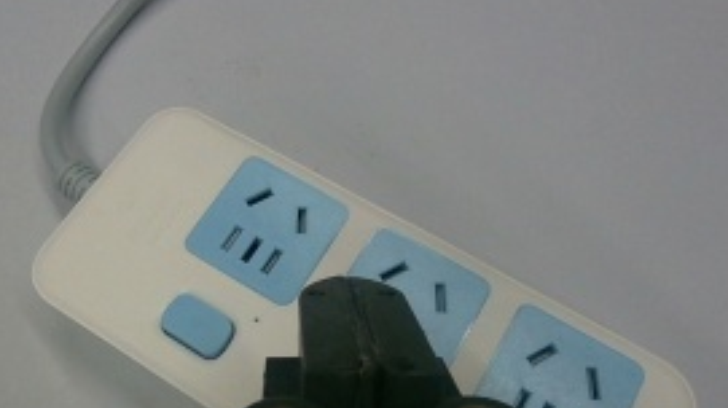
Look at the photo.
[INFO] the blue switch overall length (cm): 1.8
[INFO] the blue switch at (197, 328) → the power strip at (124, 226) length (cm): 3.7
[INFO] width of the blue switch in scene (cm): 1.2
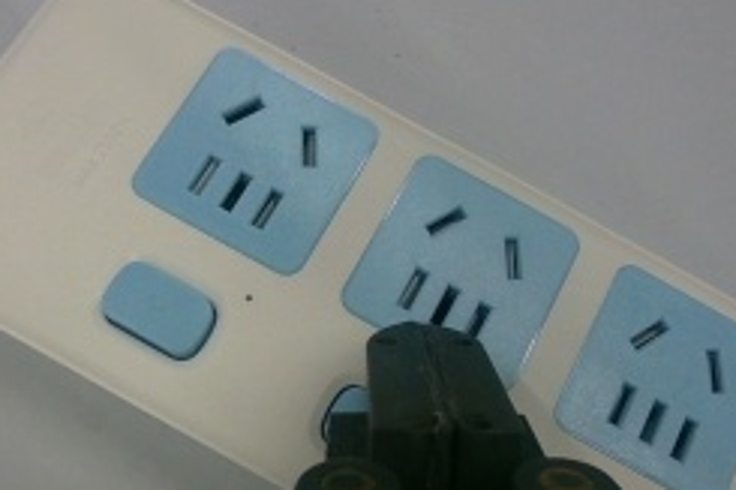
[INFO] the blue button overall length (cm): 1.9
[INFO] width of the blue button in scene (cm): 1.2
